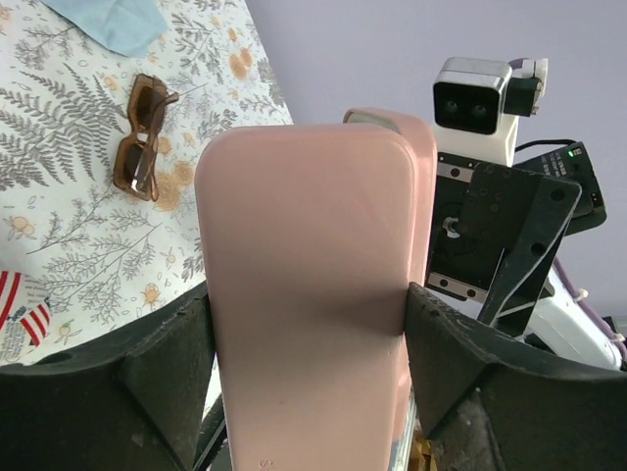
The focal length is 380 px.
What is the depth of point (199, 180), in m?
0.11
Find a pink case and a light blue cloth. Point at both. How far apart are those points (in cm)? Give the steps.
Pink case: at (308, 206), depth ~ 11.8 cm
Light blue cloth: at (124, 25), depth ~ 40.9 cm
Gap across the image ~ 30.1 cm
Depth gap = 40.9 - 11.8 = 29.1 cm
Distance = sqrt(gap across the image**2 + depth gap**2) = sqrt(30.1**2 + 29.1**2) = 41.9 cm
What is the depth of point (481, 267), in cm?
26.6
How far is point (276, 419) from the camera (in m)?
0.15
